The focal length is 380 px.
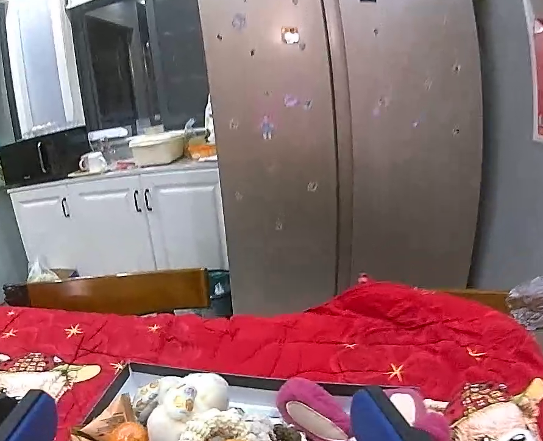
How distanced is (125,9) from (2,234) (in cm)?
159.2

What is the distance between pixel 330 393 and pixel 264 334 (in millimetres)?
159

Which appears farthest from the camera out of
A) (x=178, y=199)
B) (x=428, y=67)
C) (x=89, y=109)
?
(x=89, y=109)

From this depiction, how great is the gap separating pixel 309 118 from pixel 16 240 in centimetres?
195.8

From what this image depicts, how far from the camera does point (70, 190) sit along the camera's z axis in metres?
1.747

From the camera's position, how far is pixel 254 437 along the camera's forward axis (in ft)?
0.823

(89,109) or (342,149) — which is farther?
(89,109)

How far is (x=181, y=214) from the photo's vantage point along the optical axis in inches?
68.74

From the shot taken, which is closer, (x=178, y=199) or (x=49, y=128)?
(x=178, y=199)

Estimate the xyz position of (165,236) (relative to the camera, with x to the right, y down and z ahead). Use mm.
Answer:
(-519, 74, 1790)

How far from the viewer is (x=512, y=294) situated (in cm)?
55.7

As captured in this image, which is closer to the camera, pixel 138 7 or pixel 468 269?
pixel 468 269

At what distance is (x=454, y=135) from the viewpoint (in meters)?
1.101

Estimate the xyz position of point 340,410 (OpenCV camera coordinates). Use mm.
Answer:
(67, 164, 298)

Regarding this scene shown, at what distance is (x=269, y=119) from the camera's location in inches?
46.03

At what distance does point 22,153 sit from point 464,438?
218.8 centimetres

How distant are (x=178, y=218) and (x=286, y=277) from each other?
0.678 metres

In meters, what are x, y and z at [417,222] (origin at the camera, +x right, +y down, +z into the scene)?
(0.496, -0.008, 1.208)

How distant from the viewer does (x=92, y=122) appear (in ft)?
6.987

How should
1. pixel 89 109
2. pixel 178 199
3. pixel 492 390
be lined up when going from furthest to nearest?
pixel 89 109 > pixel 178 199 > pixel 492 390

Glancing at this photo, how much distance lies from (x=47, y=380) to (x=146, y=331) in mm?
157

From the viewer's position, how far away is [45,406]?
0.277ft

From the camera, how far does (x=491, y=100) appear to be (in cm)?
107.1
